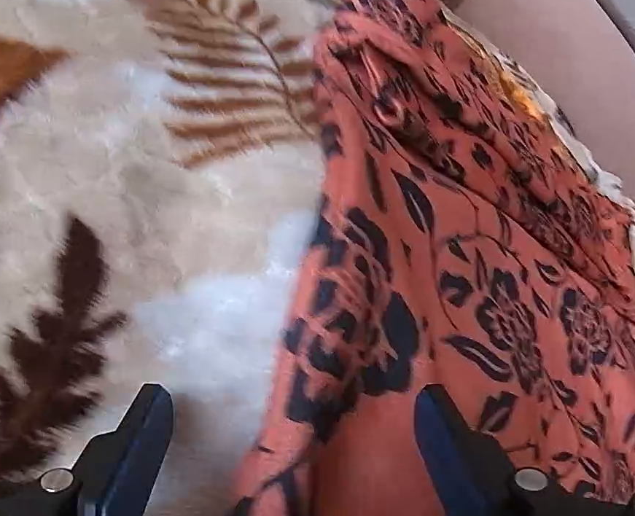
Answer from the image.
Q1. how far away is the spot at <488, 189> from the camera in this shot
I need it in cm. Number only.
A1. 28.3

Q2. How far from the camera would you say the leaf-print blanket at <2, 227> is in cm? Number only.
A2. 11.0

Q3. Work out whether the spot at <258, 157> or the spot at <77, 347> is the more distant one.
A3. spot at <258, 157>

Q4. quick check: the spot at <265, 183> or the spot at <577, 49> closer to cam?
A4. spot at <265, 183>

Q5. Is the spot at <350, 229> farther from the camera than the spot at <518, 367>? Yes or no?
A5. No.

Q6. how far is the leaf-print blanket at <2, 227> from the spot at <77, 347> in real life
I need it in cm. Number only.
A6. 4.4

